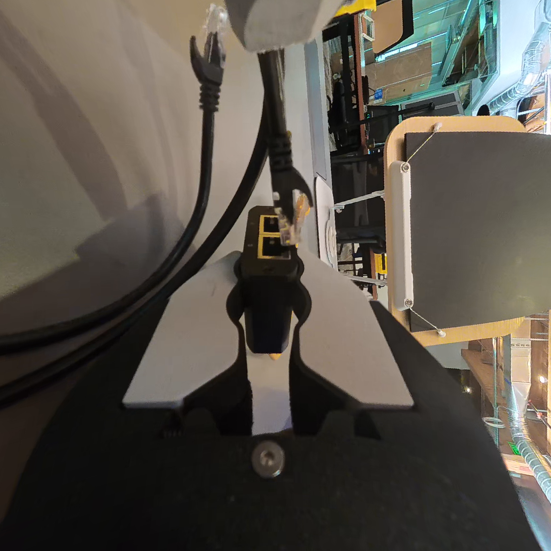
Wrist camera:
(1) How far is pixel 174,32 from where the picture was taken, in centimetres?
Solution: 15 centimetres
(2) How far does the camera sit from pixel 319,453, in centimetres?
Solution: 5 centimetres
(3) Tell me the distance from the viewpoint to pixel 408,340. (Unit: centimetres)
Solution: 8 centimetres
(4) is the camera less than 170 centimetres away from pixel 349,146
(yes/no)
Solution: no
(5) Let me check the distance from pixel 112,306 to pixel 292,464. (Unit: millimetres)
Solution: 90 millimetres
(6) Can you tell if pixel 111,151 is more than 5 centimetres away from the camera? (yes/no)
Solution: yes
